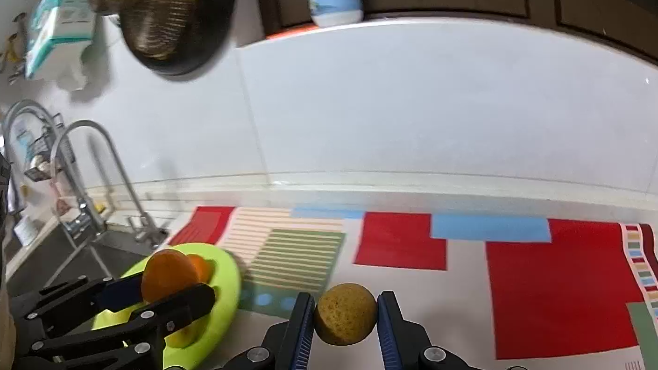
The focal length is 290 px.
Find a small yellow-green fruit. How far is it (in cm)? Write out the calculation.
Position in the image: (347, 309)
Edges: (345, 283), (345, 345)
Size in the image = 345 - 283 = 62 px
True size: about 2.5 cm
Depth = focal length * true size / size in the image = 290 * 2.5 / 62 = 11.7 cm
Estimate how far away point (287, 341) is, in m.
0.082
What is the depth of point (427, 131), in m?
0.315
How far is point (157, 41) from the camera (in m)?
0.263
